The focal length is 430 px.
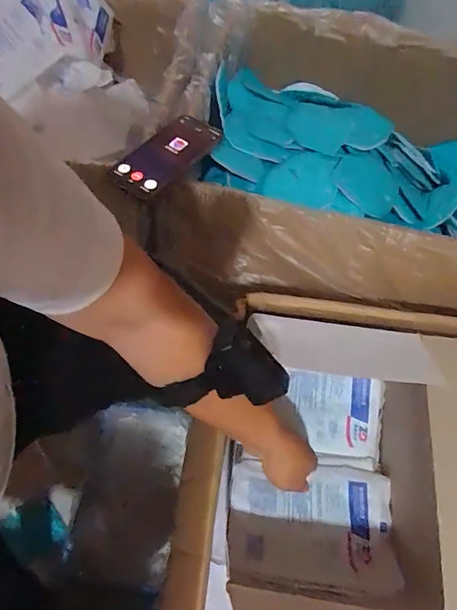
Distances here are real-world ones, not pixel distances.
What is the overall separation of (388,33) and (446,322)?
531 millimetres

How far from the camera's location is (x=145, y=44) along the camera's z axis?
0.80 metres

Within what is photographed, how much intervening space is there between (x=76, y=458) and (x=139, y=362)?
692mm

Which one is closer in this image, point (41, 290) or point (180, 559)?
point (41, 290)

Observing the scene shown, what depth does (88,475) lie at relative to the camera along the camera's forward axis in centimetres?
90.4

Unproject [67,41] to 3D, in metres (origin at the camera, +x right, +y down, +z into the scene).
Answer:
(-0.236, -0.386, 0.631)

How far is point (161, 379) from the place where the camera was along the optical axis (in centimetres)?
34.8

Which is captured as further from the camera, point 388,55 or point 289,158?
point 388,55

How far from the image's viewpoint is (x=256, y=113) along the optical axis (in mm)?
706

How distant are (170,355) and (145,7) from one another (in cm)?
72.4

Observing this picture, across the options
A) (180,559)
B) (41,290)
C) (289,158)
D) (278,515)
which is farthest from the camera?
(289,158)

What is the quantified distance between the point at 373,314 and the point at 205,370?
252mm

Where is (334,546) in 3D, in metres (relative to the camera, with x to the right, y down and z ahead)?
(0.121, 0.275, 0.490)

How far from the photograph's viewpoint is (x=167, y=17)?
29.44 inches

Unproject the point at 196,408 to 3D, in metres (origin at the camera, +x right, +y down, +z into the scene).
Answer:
(-0.027, 0.088, 0.365)

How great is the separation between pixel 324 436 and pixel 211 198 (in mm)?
340

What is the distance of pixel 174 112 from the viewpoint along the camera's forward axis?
59.9cm

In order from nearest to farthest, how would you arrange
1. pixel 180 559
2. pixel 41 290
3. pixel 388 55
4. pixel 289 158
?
pixel 41 290 → pixel 180 559 → pixel 289 158 → pixel 388 55

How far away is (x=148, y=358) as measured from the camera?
0.33 m

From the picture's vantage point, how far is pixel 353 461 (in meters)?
0.55

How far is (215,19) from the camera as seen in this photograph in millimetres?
706

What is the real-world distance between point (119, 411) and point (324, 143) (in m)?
0.67

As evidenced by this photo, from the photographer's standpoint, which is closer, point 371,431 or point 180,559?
point 180,559
